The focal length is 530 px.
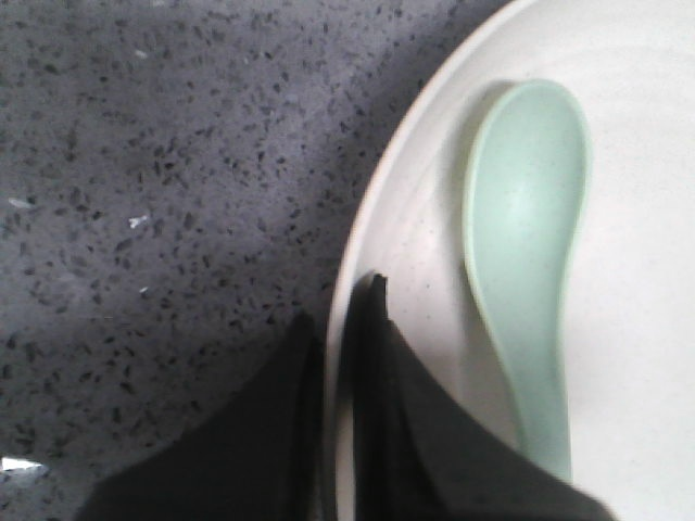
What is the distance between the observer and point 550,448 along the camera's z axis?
0.508 feet

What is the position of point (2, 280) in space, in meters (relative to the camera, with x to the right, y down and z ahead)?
(-0.078, 0.010, 0.122)

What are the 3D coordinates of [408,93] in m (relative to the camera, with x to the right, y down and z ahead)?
(0.017, -0.041, 0.153)

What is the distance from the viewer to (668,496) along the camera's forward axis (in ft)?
0.545

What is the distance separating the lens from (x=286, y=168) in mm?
142

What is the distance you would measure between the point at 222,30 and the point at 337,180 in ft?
0.161

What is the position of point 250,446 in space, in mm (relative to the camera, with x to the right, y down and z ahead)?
(-13, 28, 71)

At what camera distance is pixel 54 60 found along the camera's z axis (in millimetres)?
128

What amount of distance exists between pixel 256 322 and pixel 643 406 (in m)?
0.123

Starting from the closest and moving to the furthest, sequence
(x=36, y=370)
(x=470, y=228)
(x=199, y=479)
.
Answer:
(x=199, y=479), (x=36, y=370), (x=470, y=228)

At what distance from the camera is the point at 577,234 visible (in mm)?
161

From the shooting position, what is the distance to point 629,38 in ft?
0.522

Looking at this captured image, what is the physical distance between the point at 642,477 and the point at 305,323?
0.123 m

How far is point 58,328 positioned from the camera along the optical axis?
0.408 feet

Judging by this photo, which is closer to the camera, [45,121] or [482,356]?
[45,121]

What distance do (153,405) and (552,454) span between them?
0.111 metres

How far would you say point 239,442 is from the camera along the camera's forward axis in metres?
0.072

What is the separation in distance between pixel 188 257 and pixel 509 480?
93 millimetres

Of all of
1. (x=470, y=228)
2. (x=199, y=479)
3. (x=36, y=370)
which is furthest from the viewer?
(x=470, y=228)

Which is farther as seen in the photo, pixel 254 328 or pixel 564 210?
pixel 564 210

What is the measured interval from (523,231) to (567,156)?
2.6 centimetres

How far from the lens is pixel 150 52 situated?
13.4cm

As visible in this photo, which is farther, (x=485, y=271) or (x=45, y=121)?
(x=485, y=271)
